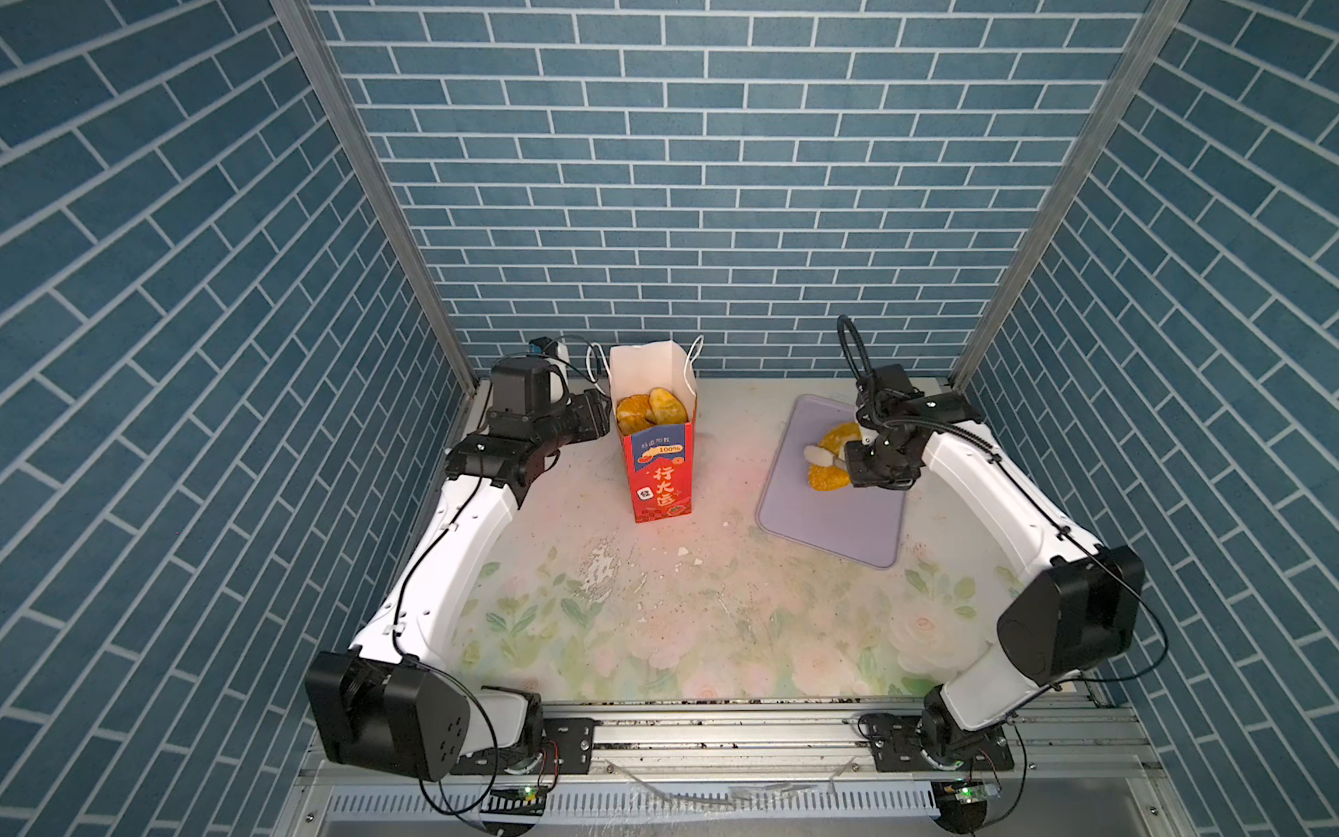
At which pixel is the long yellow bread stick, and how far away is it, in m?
(664, 408), 0.987 m
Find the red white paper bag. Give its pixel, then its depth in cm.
(651, 388), 102.5 cm
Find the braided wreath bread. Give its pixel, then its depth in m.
(631, 418), 0.965 m
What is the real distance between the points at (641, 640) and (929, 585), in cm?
51.6
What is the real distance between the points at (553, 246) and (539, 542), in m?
0.579
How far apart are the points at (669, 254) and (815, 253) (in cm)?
29.2
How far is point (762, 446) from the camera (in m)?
1.114
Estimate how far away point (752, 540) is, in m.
0.974
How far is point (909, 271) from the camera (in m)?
1.058
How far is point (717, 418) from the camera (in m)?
1.175
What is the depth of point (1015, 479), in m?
0.518
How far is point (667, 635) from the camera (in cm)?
86.0
